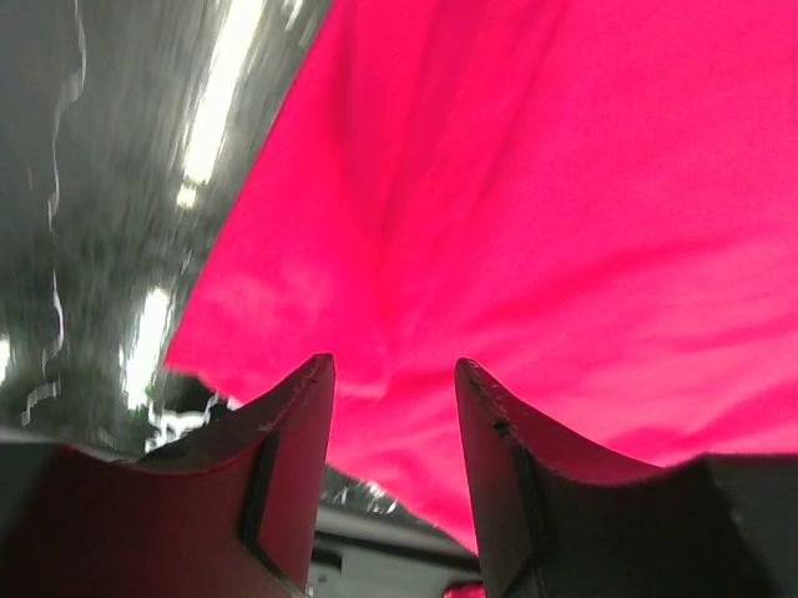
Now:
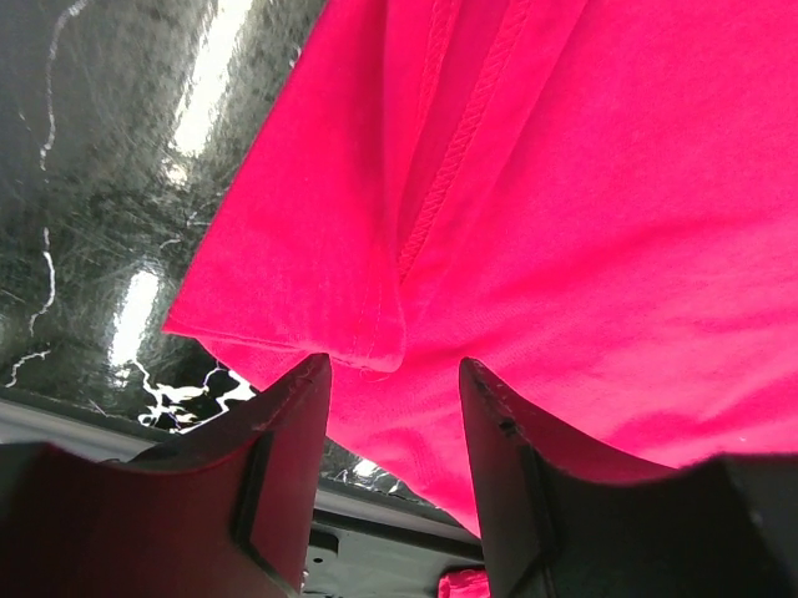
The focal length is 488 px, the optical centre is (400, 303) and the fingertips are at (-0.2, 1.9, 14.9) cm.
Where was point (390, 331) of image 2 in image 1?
[376, 360]
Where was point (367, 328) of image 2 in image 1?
[353, 357]
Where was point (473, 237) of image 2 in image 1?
[450, 268]
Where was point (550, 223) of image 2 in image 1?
[524, 253]
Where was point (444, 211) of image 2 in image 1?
[420, 247]
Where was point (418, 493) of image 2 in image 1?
[415, 512]
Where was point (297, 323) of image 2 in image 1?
[287, 356]
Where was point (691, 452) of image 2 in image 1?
[675, 458]
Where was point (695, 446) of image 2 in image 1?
[678, 456]
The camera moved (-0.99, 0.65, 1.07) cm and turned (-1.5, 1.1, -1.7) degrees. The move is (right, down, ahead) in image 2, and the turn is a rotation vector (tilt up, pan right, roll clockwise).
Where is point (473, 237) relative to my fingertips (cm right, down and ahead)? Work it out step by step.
Same point in image 1: (450, 268)
Lens distortion: small
With the camera's turn undone = (450, 268) rotated by (1.5, -1.1, 1.7) degrees = (442, 257)
Disparity in x = 442 - 473 = -31 px
Pixels from centre = 442 - 400 = 42 px
Depth = (focal length · move right - pixels from centre · move ahead) / disparity = (488 · (-0.99) - 42 · 1.07) / (-31) = (-483.12 - 44.94) / (-31) = -528.06 / (-31) = 17.0 cm
Right of the camera = (x - centre x) · depth / focal length = (473 - 400) · 17.0 / 488 = 2.5 cm
Down from the camera = (y - centre y) · depth / focal length = (237 - 303) · 17.0 / 488 = -2.3 cm
From the fingertips = (right, down, depth) - fingertips = (2.5, -2.3, 17.0) - (-0.2, 1.9, 14.9) = (2.7, -4.2, 2.1) cm
Between the fingers? no
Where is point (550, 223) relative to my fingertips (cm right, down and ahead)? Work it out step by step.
Same point in image 1: (524, 253)
Lens distortion: small
With the camera's turn undone = (524, 253) rotated by (1.5, -1.1, 1.7) degrees = (516, 244)
Disparity in x = 516 - 550 = -34 px
Pixels from centre = 516 - 400 = 116 px
Depth = (focal length · move right - pixels from centre · move ahead) / disparity = (488 · (-0.99) - 116 · 1.07) / (-34) = (-483.12 - 124.12) / (-34) = -607.24 / (-34) = 17.9 cm
Right of the camera = (x - centre x) · depth / focal length = (550 - 400) · 17.9 / 488 = 5.5 cm
Down from the camera = (y - centre y) · depth / focal length = (223 - 303) · 17.9 / 488 = -2.9 cm
From the fingertips = (right, down, depth) - fingertips = (5.5, -2.9, 17.9) - (-0.2, 1.9, 14.9) = (5.7, -4.8, 3.0) cm
Between the fingers? no
